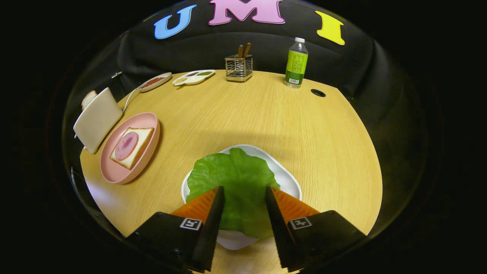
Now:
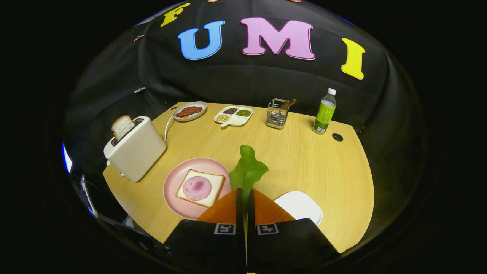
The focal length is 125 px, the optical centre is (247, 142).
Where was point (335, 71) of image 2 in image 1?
[310, 34]
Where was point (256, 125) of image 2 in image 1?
[215, 81]
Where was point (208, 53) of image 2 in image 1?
[177, 30]
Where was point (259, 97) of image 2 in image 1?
[225, 61]
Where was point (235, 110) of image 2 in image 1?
[196, 73]
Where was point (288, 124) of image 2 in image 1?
[253, 79]
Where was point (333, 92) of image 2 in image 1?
[302, 40]
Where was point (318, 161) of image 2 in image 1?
[288, 111]
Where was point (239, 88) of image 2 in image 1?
[205, 54]
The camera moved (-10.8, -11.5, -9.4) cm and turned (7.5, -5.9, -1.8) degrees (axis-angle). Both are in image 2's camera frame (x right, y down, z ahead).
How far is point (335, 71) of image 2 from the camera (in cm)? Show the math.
Same point in image 1: (310, 34)
Lens distortion: too large to triangulate
Depth by eye ~ 41.2 cm
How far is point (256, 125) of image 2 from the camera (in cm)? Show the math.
Same point in image 1: (215, 81)
Lens distortion: too large to triangulate
Depth by eye ~ 53.3 cm
